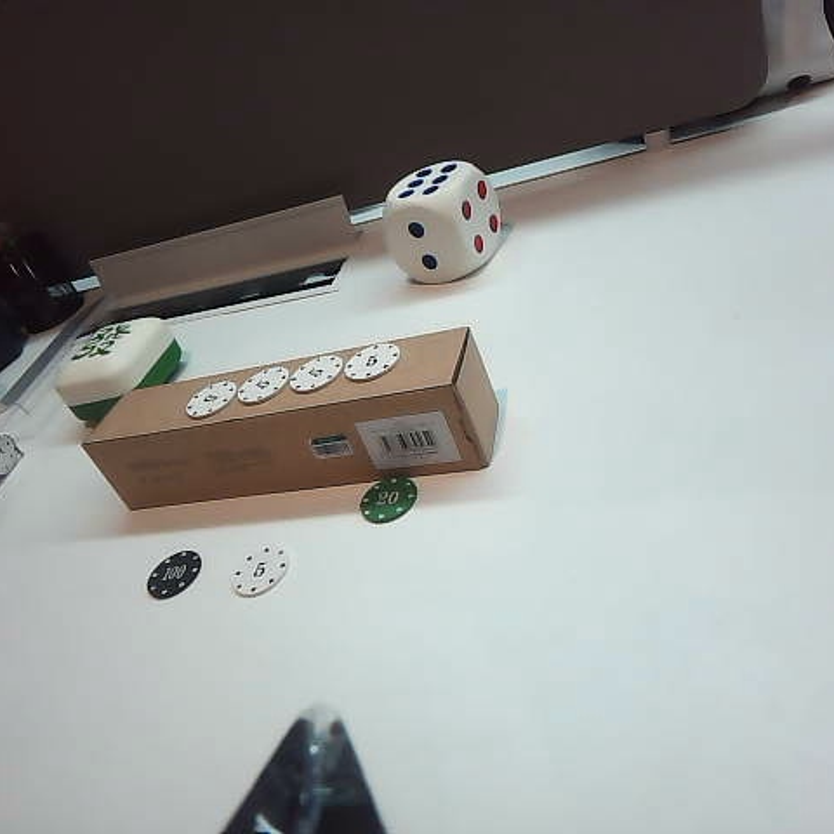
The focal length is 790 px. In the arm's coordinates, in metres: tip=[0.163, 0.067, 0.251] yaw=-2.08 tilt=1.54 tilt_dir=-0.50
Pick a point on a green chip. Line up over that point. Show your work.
Green chip: at (391, 496)
Going straight down, the gripper lands: below the image
Error right in the image ≈ -0.086 m
Error up in the image ≈ 0.336 m
Image right, in the arm's axes = (cos(yaw), sin(yaw)) = (cos(-2.08), sin(-2.08)) = (-0.487, -0.873)
Image up, in the arm's axes = (-sin(yaw), cos(yaw)) = (0.873, -0.487)
Move = error right · image right + error up · image up = -0.086 · (-0.487, -0.873) + 0.336 · (0.873, -0.487) = (0.335, -0.089) m
Target = tip + move = (0.163, 0.067) + (0.335, -0.089) = (0.498, -0.022) m
Distance to move = √(0.335² + (-0.089)²) = 0.347 m
Lined up before the move (within 0.02 m)? 0.347 ≥ 0.02, so no
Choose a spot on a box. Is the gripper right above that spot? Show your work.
Box: at (423, 417)
Going straight down, the gripper lands: below the image
Error right in the image ≈ -0.047 m
Error up in the image ≈ 0.343 m
Image right, in the arm's axes = (cos(yaw), sin(yaw)) = (cos(-2.08), sin(-2.08)) = (-0.487, -0.873)
Image up, in the arm's axes = (-sin(yaw), cos(yaw)) = (0.873, -0.487)
Move = error right · image right + error up · image up = -0.047 · (-0.487, -0.873) + 0.343 · (0.873, -0.487) = (0.322, -0.126) m
Target = tip + move = (0.163, 0.067) + (0.322, -0.126) = (0.485, -0.059) m
Distance to move = √(0.322² + (-0.126)²) = 0.346 m
Lined up (within 0.02 m)? 0.346 ≥ 0.02, so no
